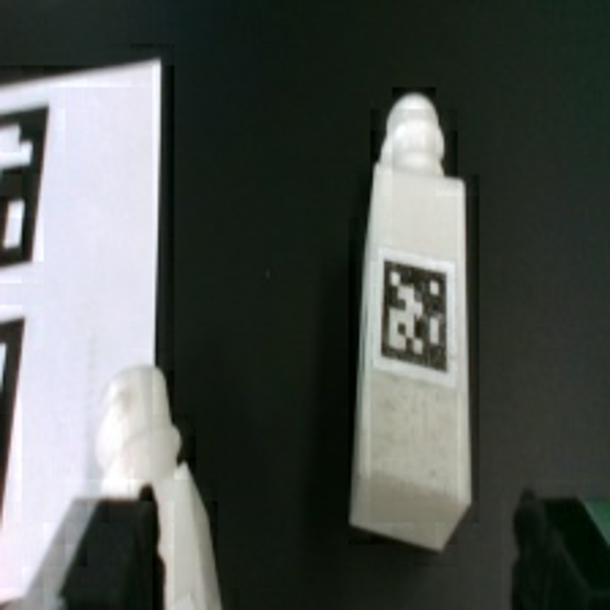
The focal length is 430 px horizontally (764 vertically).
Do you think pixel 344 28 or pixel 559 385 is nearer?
pixel 559 385

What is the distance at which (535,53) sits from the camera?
0.210 metres

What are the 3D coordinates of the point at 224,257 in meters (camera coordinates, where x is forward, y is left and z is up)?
(0.174, 0.034, 0.010)

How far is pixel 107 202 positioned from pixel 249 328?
7.0 cm

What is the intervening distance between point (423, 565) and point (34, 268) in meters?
0.160

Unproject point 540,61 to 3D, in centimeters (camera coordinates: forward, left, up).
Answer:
(20.9, -11.2, 6.5)

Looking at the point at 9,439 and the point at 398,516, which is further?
the point at 9,439

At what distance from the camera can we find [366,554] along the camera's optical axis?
141 millimetres

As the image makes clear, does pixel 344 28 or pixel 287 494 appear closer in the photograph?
pixel 287 494

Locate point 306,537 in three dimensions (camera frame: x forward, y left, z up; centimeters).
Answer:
(14.2, 0.1, -4.4)

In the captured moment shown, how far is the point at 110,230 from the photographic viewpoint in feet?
0.581

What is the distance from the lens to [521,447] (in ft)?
0.499

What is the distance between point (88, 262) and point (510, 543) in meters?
0.166

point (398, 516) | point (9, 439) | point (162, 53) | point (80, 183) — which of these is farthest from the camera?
point (162, 53)

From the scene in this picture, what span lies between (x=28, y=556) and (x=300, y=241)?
113mm

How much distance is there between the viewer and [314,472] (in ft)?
0.488

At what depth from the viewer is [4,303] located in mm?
167

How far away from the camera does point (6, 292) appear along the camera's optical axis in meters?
0.168

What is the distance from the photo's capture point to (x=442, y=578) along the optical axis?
139mm

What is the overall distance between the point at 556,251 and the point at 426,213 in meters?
0.071

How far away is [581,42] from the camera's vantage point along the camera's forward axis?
21.3 cm

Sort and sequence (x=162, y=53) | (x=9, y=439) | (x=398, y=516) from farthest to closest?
(x=162, y=53), (x=9, y=439), (x=398, y=516)

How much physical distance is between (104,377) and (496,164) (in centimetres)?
16.8
